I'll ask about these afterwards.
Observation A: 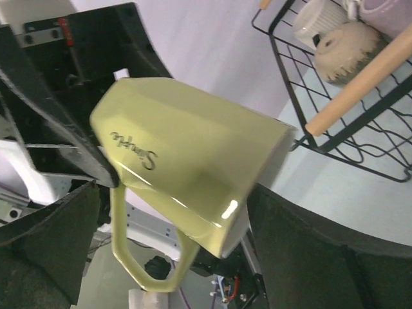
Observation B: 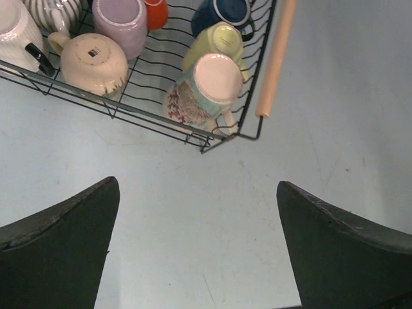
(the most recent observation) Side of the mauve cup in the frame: left.
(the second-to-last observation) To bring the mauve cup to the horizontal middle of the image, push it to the left.
